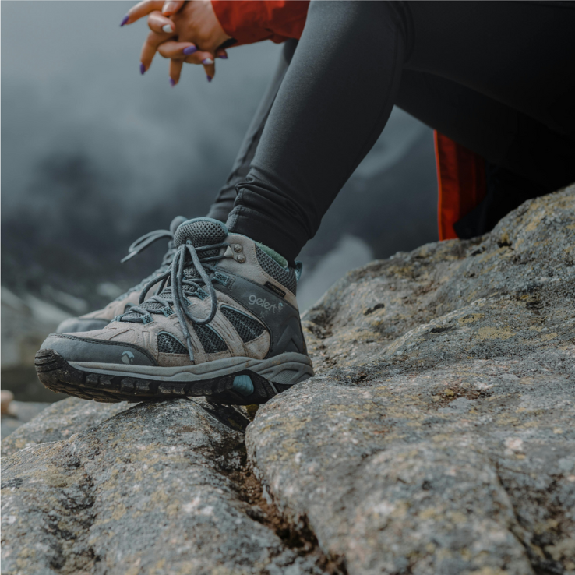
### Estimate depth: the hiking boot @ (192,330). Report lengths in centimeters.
49.4

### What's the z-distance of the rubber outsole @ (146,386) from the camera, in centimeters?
46.9

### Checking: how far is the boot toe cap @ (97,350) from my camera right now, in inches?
18.0

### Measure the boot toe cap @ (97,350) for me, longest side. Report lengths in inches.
4.2

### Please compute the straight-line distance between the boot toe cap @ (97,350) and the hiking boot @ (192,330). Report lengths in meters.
0.092

